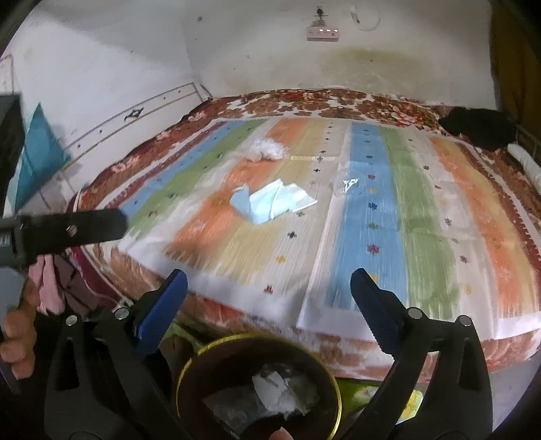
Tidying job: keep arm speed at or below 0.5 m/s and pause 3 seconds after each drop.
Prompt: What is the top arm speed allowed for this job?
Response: 0.5 m/s

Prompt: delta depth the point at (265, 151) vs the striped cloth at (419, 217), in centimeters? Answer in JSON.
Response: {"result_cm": 21.3}

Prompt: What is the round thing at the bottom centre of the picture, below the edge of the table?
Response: A dark, open bin or bowl

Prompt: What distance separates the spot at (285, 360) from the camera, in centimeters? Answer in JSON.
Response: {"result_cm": 32.0}

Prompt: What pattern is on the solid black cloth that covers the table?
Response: The cloth isn't black; it has pastel stripes.

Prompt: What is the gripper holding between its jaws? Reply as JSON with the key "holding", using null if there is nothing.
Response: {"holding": null}

